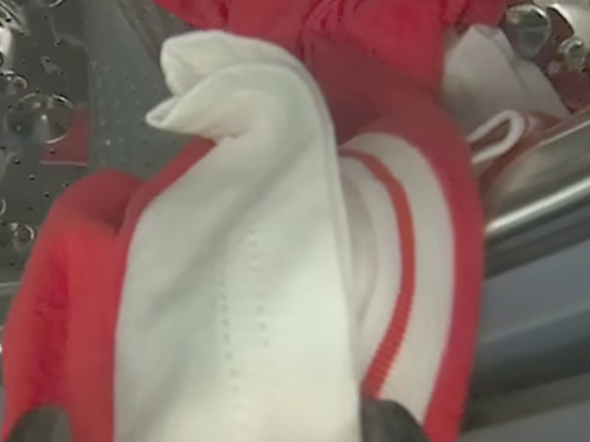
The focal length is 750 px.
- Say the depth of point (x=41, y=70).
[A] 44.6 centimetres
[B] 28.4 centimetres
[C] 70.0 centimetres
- [B] 28.4 centimetres
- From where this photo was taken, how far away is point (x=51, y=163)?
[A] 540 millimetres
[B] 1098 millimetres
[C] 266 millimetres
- [C] 266 millimetres
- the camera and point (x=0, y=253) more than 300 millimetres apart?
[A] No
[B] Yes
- [A] No
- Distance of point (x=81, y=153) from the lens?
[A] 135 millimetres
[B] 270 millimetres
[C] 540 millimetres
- [B] 270 millimetres
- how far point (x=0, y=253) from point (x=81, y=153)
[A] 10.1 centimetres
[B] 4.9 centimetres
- [B] 4.9 centimetres
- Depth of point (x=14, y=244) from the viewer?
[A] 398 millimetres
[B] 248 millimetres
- [B] 248 millimetres
